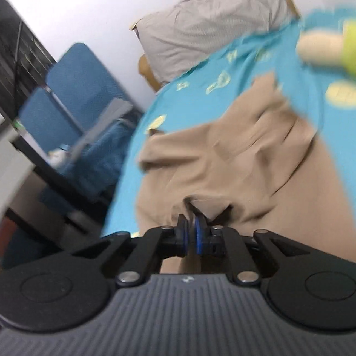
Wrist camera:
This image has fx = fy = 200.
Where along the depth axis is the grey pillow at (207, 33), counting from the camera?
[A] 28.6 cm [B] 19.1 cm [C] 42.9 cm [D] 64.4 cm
D
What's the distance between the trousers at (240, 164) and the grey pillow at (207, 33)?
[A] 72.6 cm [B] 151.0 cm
A
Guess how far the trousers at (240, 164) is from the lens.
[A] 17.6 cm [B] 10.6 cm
A
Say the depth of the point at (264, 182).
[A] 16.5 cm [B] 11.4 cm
A
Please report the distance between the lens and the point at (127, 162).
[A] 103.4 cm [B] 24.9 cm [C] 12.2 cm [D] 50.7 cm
D
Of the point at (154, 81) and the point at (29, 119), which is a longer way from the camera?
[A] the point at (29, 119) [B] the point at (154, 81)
A
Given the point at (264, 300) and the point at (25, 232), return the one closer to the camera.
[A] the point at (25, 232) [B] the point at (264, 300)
B
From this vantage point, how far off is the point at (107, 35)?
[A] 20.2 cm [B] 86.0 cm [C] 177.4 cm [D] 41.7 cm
B
